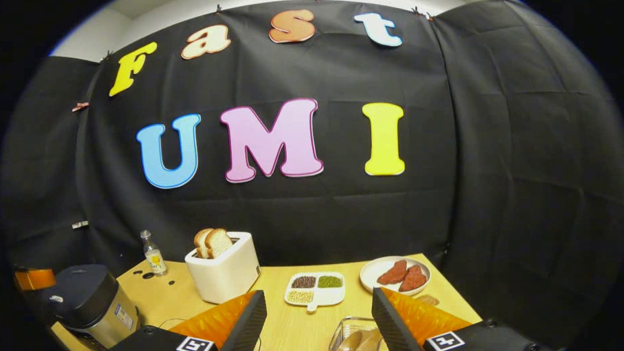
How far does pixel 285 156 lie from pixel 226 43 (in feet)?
2.103

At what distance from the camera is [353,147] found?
2.579 ft

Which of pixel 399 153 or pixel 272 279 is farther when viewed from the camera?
pixel 399 153

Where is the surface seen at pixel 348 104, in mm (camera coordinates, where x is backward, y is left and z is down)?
(-778, -135, -311)

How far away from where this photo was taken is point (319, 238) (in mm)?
780

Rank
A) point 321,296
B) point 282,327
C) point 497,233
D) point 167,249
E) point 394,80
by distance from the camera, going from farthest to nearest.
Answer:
point 394,80 > point 167,249 > point 497,233 > point 321,296 > point 282,327

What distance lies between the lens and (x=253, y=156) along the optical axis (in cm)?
73.3

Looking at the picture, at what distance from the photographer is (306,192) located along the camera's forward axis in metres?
0.766

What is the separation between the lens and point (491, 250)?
585mm

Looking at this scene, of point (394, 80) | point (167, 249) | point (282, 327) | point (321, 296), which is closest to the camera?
point (282, 327)

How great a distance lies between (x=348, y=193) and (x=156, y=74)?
3.410ft

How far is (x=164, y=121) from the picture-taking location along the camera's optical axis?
69.3 cm

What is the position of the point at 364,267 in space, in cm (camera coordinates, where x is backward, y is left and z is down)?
(-56.5, -15.3, 30.0)

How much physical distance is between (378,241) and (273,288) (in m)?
0.483

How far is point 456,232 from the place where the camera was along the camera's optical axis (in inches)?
31.11

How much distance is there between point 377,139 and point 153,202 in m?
0.936

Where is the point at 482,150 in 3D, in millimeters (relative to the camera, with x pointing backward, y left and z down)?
(-704, -720, -145)

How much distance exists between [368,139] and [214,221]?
678 millimetres

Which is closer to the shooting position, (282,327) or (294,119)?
(282,327)

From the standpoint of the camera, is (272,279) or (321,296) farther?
(272,279)

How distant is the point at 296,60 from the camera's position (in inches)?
29.11

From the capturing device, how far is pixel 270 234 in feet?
2.474

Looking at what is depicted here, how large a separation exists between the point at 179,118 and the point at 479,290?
1450mm
